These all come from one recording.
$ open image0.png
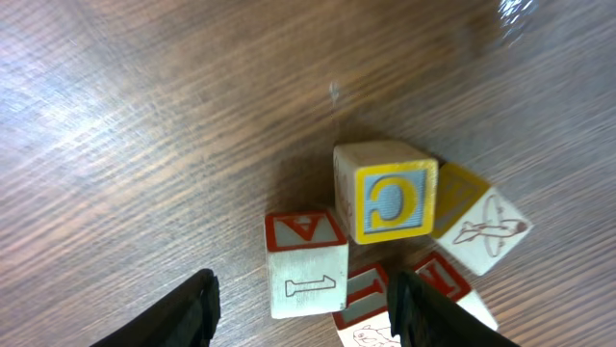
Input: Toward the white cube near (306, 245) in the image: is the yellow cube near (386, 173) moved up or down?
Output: down
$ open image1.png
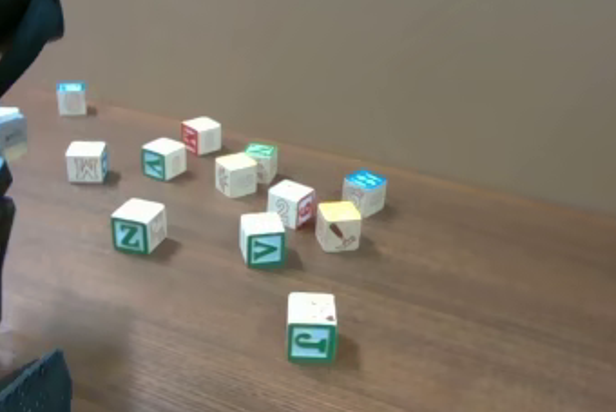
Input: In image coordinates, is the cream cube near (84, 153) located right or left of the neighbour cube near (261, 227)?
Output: left
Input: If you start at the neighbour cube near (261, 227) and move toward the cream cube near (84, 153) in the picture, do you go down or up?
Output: up
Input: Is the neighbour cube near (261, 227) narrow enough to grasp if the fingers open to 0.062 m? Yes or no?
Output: Yes
